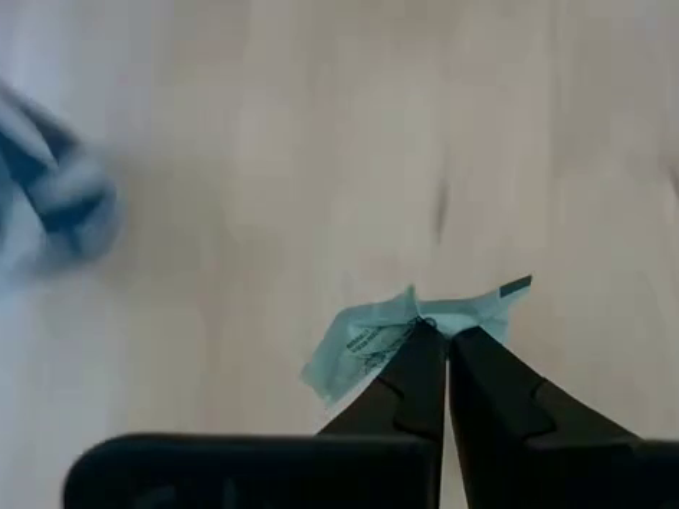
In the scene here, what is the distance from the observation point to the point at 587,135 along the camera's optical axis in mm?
174

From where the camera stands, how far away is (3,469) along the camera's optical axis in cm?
22.1

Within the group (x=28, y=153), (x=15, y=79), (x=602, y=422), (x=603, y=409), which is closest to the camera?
(x=602, y=422)

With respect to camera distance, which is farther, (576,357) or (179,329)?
(179,329)

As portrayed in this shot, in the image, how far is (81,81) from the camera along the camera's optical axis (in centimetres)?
24.4

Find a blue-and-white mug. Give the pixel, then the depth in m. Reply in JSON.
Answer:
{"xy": [7, 181], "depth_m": 0.188}

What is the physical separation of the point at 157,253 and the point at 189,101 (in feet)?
0.24

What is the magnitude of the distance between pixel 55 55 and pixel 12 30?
0.107 feet

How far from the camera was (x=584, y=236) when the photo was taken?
0.17m

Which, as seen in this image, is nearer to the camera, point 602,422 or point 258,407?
point 602,422

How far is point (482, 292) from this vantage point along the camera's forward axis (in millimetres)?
176

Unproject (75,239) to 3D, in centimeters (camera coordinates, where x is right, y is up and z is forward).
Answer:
(-11.8, 0.7, 22.0)

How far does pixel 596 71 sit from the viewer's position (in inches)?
6.94

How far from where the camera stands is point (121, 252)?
0.727 feet

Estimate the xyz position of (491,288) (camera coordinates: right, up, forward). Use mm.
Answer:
(59, -13, 176)

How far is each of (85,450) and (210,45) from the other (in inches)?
7.53

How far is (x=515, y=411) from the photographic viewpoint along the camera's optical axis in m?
0.06
